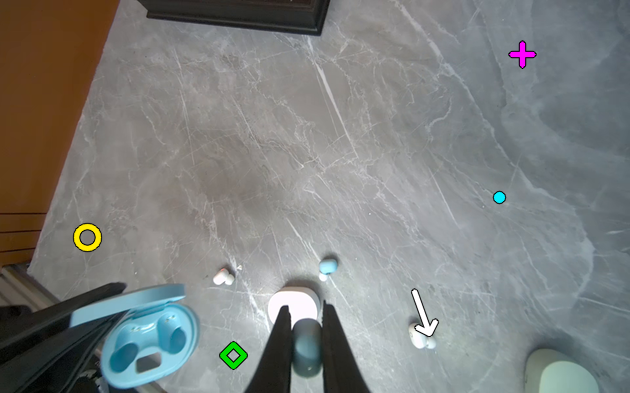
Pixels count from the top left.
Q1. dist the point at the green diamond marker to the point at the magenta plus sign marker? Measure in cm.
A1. 47.3 cm

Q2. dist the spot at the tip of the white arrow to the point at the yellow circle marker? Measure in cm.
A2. 52.8 cm

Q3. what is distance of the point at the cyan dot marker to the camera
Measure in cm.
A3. 22.9 cm

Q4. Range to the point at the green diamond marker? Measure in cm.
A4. 29.0 cm

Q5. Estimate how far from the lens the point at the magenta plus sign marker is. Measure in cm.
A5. 23.4 cm

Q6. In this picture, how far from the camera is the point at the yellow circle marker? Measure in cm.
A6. 37.5 cm

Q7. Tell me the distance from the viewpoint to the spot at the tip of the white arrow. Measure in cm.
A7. 23.5 cm

